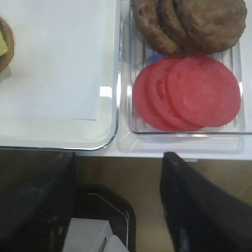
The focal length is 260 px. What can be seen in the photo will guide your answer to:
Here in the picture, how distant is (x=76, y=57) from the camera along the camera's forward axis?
11.93 inches

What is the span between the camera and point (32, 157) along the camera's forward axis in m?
1.015

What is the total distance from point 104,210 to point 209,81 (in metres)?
0.731

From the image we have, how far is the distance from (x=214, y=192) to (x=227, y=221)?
20mm

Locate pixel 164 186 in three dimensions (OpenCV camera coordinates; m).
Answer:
(0.017, 0.026, 0.113)

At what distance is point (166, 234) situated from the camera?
3.220 feet

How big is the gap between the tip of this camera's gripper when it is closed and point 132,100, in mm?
154

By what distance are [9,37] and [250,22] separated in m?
0.278

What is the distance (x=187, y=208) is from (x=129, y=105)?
0.716 ft

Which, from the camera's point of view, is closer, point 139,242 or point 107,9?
point 107,9

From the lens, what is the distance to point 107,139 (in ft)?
0.897

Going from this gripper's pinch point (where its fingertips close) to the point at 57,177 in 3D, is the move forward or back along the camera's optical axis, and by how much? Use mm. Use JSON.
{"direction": "back", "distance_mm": 33}

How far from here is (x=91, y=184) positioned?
1.013 m

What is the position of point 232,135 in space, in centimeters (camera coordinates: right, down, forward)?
(11.7, 1.1, 28.7)

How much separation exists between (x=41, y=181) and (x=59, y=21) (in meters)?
0.272

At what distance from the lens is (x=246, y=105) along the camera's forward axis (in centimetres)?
28.7

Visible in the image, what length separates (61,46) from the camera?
0.305 metres

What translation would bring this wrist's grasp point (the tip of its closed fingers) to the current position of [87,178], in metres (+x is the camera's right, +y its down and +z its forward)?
(-0.147, 0.187, 0.894)

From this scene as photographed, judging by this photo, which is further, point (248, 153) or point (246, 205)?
point (248, 153)

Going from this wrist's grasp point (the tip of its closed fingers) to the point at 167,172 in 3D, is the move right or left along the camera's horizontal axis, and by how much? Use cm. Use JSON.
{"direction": "right", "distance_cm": 2.1}

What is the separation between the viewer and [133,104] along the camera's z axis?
268 mm

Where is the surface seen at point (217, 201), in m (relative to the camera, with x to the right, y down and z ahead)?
(0.026, 0.022, 0.076)

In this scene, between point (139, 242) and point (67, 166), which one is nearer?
point (67, 166)

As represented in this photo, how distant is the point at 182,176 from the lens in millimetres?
93

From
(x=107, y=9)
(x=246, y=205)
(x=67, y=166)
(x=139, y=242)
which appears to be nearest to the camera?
(x=246, y=205)

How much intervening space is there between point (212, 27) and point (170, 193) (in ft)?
0.658

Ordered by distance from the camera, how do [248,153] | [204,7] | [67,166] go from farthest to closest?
[248,153]
[204,7]
[67,166]
